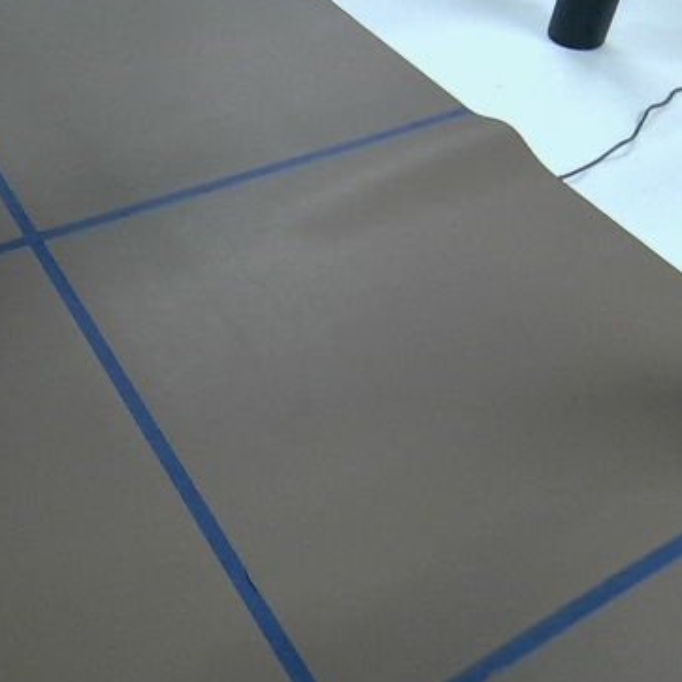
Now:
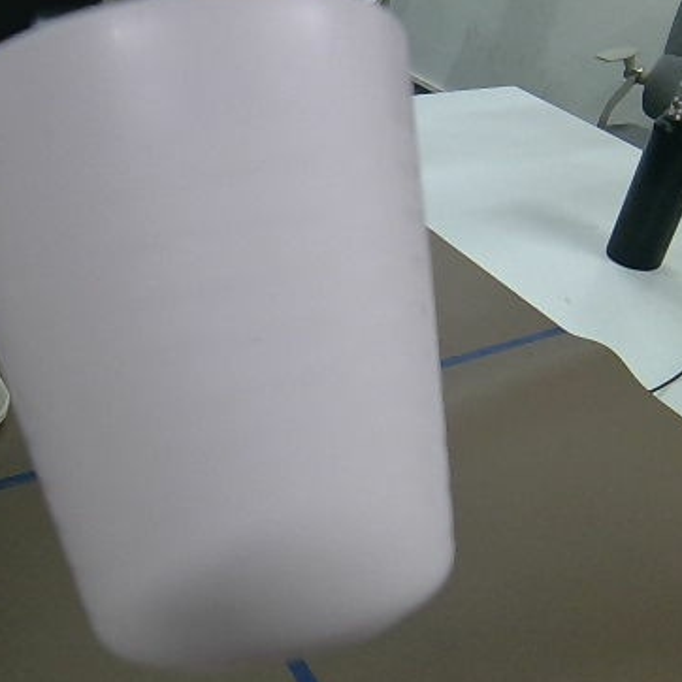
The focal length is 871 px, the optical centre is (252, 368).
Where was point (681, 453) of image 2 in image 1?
[566, 226]
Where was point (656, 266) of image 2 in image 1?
[597, 44]
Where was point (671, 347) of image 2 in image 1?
[599, 129]
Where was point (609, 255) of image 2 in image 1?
[549, 35]
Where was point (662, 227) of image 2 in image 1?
[603, 0]
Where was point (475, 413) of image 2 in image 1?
[363, 196]
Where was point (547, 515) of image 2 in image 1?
[419, 290]
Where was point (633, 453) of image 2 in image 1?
[518, 228]
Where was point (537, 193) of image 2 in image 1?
out of view
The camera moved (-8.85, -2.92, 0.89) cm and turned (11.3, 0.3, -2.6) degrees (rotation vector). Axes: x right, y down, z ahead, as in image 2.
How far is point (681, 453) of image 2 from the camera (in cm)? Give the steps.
In image 1: (566, 226)
Lens distortion: small
Corrected for the turn = (566, 226) rotated by (-11.3, -0.3, 2.6) degrees = (560, 413)
Shift in x = 560 - 681 = -121 px
Pixels from centre = 560 - 252 = 308 px
Depth = (focal length * move right - pixels from centre * move ahead) / shift = (871 * (-8.85) - 308 * 0.89) / (-121) = (-7708.35 - 274.12) / (-121) = -7982.47 / (-121) = 66.0 cm
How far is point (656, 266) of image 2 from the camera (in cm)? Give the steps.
In image 1: (597, 44)
Lens distortion: small
Corrected for the turn = (597, 44) rotated by (-11.3, -0.3, 2.6) degrees = (585, 244)
Shift in x = 585 - 656 = -71 px
Pixels from centre = 585 - 252 = 333 px
Depth = (focal length * move right - pixels from centre * move ahead) / shift = (871 * (-8.85) - 333 * 0.89) / (-71) = (-7708.35 - 296.37) / (-71) = -8004.72 / (-71) = 112.7 cm
